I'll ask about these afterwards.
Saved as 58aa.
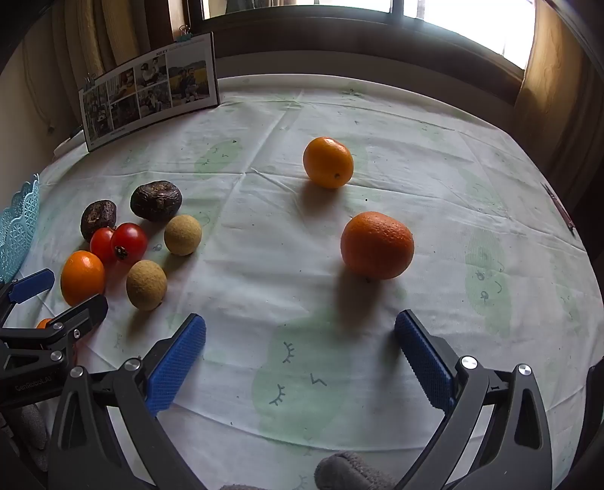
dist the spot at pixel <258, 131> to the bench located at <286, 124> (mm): 34
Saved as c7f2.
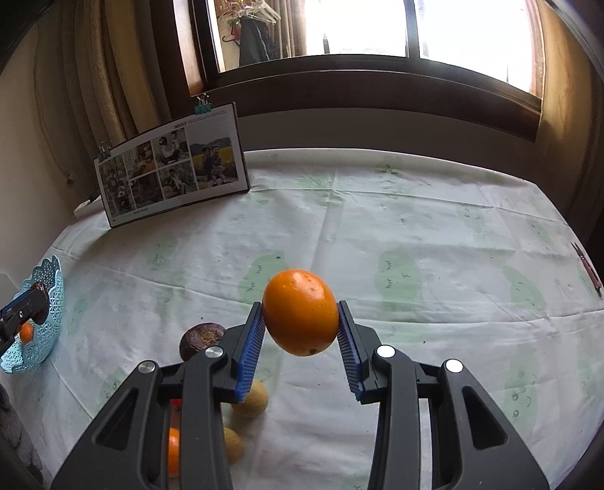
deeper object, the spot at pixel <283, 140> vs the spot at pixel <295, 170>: spot at pixel <283, 140>
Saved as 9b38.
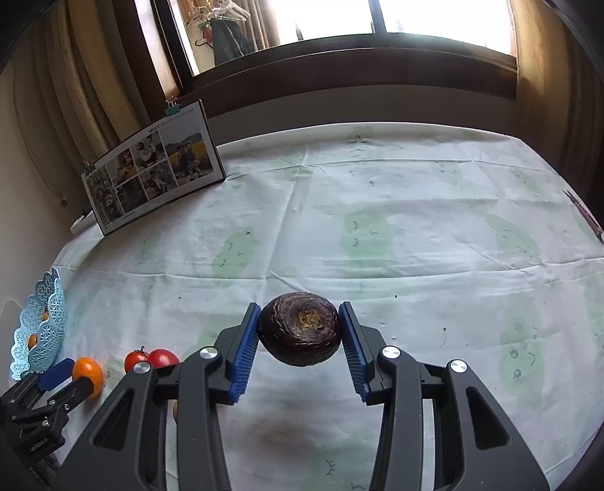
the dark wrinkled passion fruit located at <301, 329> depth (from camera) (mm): 98
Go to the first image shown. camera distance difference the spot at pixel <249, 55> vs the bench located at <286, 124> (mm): 267
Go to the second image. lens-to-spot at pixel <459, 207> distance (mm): 258
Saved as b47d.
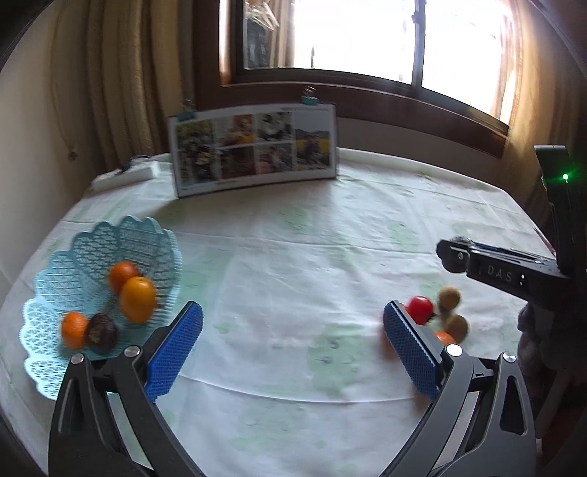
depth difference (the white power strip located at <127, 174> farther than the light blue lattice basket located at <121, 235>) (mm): 182
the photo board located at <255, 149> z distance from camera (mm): 351
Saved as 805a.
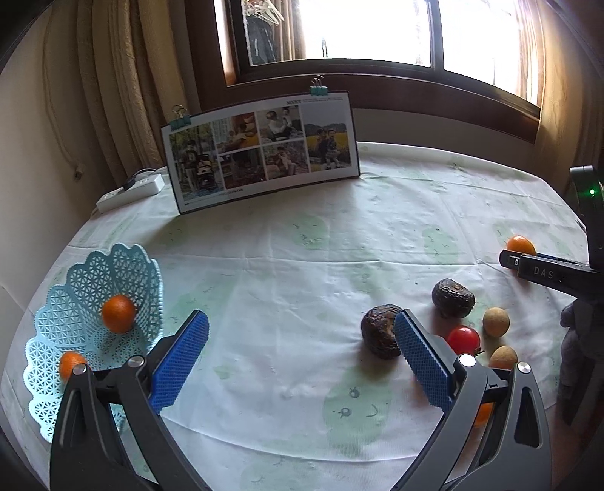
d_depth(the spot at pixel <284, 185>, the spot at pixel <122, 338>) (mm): 174
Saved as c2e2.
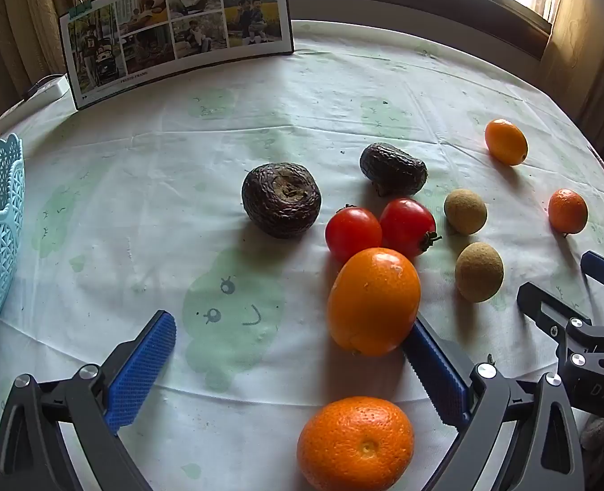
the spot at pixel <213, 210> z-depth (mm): 145
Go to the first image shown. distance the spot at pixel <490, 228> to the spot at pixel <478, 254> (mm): 40
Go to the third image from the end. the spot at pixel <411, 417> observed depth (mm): 117
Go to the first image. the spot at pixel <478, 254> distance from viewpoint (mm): 134
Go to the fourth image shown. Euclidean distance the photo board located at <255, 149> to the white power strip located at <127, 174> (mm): 314
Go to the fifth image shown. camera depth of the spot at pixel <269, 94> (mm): 610
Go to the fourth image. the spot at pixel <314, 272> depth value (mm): 235
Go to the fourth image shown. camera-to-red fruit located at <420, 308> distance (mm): 173
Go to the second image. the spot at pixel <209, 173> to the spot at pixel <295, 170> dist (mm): 138
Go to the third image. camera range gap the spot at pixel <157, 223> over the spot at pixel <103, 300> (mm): 89
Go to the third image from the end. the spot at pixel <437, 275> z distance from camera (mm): 229
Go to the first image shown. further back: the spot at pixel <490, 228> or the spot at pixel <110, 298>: spot at pixel <490, 228>
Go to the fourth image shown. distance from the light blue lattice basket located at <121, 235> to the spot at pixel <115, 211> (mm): 169
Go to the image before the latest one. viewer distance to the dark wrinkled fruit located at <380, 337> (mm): 143
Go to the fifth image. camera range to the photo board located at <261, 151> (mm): 314
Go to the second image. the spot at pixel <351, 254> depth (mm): 221
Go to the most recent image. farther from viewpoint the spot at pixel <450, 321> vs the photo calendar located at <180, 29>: photo calendar located at <180, 29>
